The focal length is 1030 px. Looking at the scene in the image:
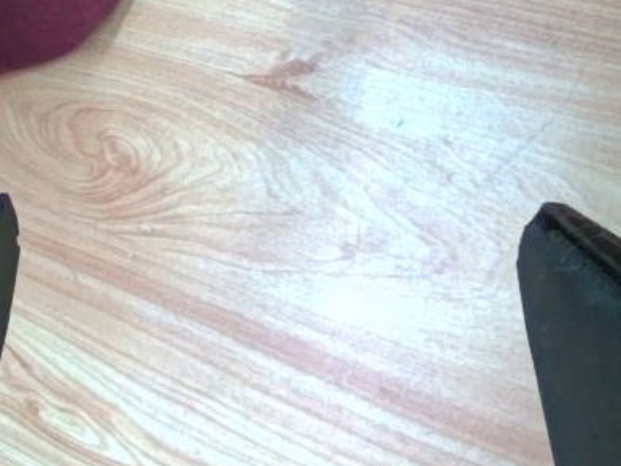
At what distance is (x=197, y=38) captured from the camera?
1.009ft

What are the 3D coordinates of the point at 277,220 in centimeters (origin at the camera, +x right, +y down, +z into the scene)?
(-1.0, -0.4, 30.3)

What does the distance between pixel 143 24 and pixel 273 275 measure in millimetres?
88

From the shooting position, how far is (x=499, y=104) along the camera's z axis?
0.272m

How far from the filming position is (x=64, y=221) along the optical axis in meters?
0.336

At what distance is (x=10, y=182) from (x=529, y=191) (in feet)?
0.574

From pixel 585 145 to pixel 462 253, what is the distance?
0.044m

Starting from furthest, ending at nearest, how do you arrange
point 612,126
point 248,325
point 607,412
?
point 248,325
point 612,126
point 607,412

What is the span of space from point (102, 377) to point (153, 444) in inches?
1.06

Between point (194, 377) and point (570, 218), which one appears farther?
point (194, 377)

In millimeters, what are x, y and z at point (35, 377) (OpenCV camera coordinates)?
(-92, 48, 348)

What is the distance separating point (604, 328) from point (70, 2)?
0.827 feet

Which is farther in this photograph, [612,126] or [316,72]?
[316,72]

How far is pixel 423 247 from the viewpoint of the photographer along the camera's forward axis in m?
0.285

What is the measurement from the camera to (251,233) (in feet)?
1.006

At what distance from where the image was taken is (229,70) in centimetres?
30.4

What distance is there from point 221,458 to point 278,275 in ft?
0.198

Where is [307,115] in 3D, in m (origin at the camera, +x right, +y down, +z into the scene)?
(-0.001, -0.034, 0.295)

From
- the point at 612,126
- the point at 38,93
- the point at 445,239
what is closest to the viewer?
the point at 612,126

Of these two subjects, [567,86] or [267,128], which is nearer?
[567,86]

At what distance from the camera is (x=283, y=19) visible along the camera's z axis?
295 millimetres

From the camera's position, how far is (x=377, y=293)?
0.960 feet

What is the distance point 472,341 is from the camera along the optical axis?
0.927ft
